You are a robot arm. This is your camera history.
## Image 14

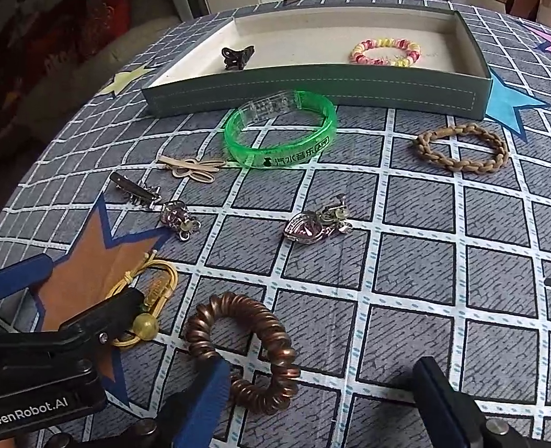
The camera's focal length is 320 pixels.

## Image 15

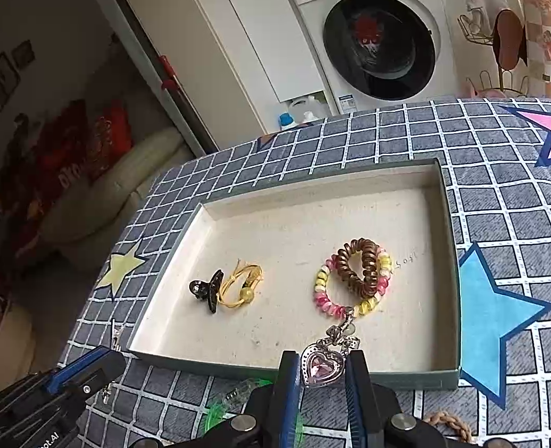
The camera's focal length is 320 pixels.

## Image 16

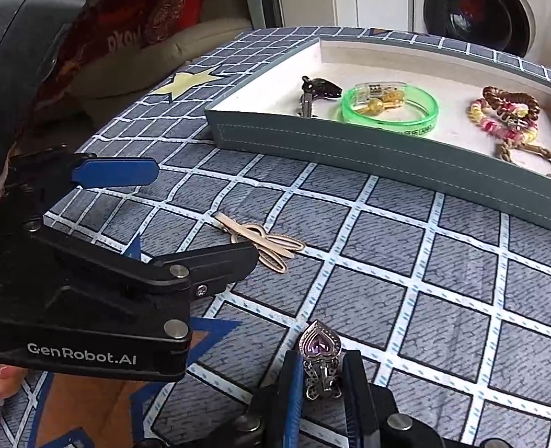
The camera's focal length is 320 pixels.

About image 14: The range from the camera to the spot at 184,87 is 25 cm.
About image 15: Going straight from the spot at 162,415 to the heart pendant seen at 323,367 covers 20 cm.
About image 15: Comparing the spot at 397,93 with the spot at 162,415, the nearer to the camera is the spot at 162,415.
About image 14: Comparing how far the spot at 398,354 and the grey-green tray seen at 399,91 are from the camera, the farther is the grey-green tray seen at 399,91.
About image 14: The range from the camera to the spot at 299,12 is 35 cm.
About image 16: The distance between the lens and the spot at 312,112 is 26 cm.
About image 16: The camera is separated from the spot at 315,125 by 19 cm.
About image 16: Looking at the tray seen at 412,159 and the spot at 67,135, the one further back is the spot at 67,135.
